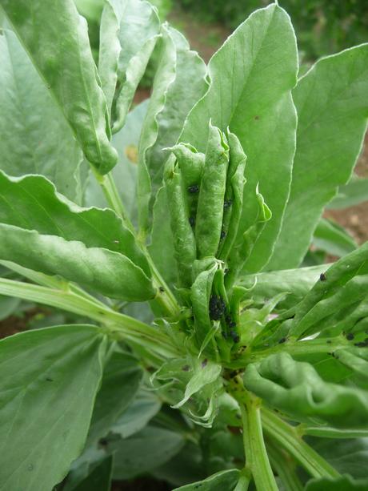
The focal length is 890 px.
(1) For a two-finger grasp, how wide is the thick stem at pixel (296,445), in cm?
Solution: 0.6cm.
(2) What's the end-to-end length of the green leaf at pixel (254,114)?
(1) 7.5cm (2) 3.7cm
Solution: 1
